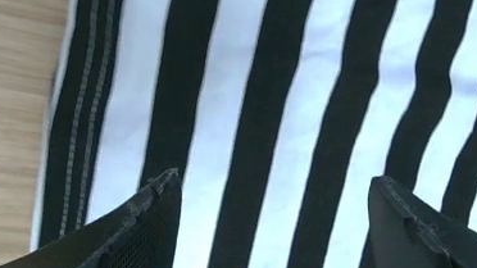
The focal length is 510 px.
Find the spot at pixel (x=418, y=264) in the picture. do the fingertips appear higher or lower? Higher
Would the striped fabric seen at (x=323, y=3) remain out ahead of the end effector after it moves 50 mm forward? Yes
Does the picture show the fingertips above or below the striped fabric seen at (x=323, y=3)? Below
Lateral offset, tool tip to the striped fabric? Right by 19 mm
